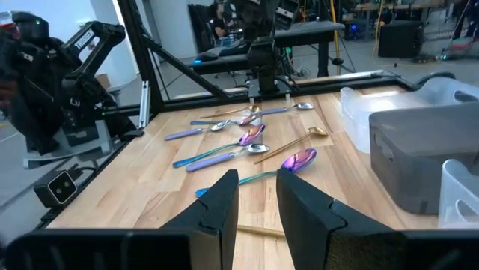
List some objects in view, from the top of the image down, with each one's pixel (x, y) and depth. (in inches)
black speaker box: [398, 39], 156.3 in
clear plastic bin: [357, 108], 15.9 in
iridescent spoon: [248, 120], 23.6 in
iridescent spoon: [218, 126], 23.6 in
gold spoon: [318, 131], 19.4 in
iridescent spoon: [253, 133], 20.5 in
iridescent spoon: [252, 148], 18.6 in
iridescent spoon: [298, 162], 15.3 in
black speaker box: [55, 189], 15.3 in
clear plastic bin: [459, 206], 8.6 in
gold spoon: [264, 232], 11.7 in

